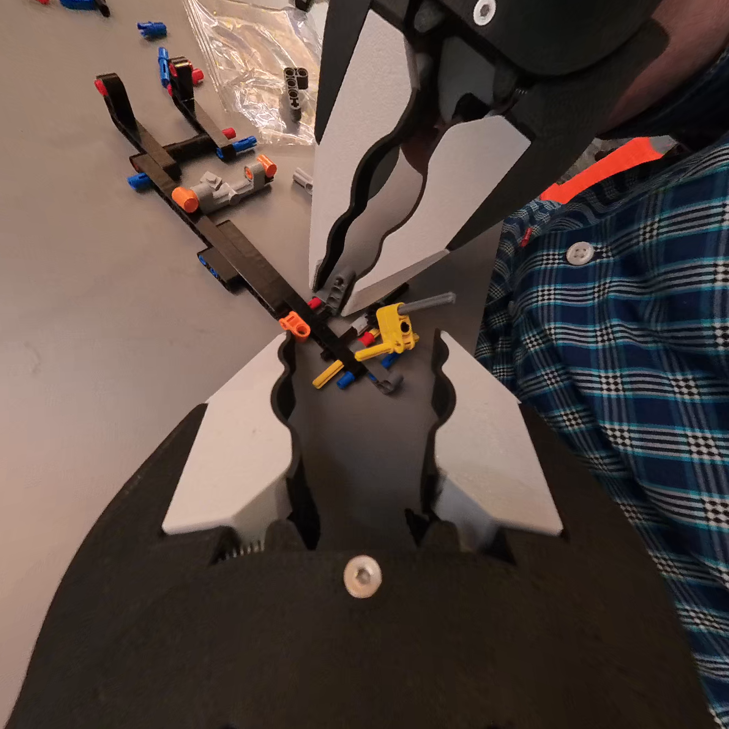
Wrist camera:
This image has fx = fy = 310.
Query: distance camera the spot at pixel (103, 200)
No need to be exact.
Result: approx. 6 inches
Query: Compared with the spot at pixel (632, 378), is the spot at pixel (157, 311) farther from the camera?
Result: yep
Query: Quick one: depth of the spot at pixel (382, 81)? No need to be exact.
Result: approx. 4 inches
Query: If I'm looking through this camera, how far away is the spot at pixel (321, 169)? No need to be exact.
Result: approx. 5 inches
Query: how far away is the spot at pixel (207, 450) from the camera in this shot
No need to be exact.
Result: approx. 3 inches
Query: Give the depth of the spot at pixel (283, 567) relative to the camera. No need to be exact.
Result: approx. 2 inches
